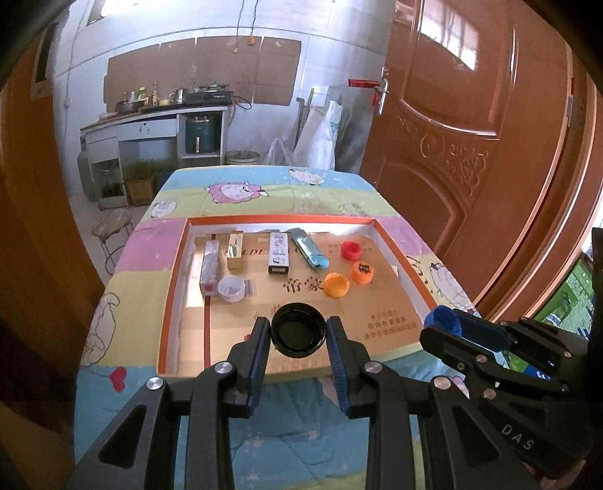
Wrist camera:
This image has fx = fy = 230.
Q1. Judging from the image, how far is the white cap seen at (231, 288) from the gold box seen at (236, 251) (metres)?
A1. The vector from the white cap seen at (231, 288) to the gold box seen at (236, 251) has a length of 0.056 m.

Q2. I'd like the distance from the camera to the black cap seen at (298, 331). [metres]
A2. From the viewpoint of this photo, the black cap seen at (298, 331) is 0.130 m away.

Q3. dist the white-and-black box seen at (279, 253) to the red cap seen at (351, 250) (metres)?
A3. The real-world distance between the white-and-black box seen at (279, 253) and the red cap seen at (351, 250) is approximately 0.111 m.

Q4. The white-and-black box seen at (279, 253) or the silvery box seen at (211, 267), farther from camera?
A4. Out of the white-and-black box seen at (279, 253) and the silvery box seen at (211, 267), the one further from the camera is the white-and-black box.

Q5. Does the blue lighter seen at (310, 249) lie beyond 0.2 m of the camera? Write 1 for yes and 0 for no.
A5. 1

Q6. is the surface at (308, 313) behind the white cap seen at (231, 288) depth-wise
Write 1 for yes and 0 for no.
A6. 0

